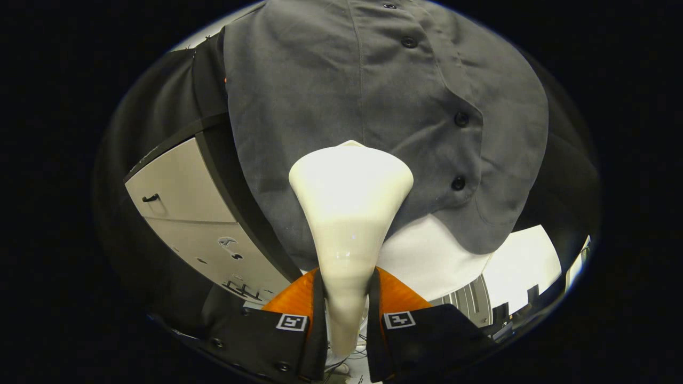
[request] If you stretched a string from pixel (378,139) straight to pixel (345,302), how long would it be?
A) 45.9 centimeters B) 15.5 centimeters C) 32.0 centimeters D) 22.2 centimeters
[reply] B
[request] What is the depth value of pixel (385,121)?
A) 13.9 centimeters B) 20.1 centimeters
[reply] A
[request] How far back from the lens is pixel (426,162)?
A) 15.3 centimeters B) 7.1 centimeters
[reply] A
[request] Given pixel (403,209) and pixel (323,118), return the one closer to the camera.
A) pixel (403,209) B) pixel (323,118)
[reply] B
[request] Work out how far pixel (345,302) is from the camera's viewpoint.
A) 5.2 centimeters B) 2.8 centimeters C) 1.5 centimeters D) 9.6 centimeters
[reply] D
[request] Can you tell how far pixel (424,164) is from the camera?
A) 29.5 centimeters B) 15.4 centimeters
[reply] B
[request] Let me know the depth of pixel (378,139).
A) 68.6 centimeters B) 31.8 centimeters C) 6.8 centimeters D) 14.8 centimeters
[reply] D
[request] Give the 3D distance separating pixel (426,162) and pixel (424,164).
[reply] 0.2 centimeters
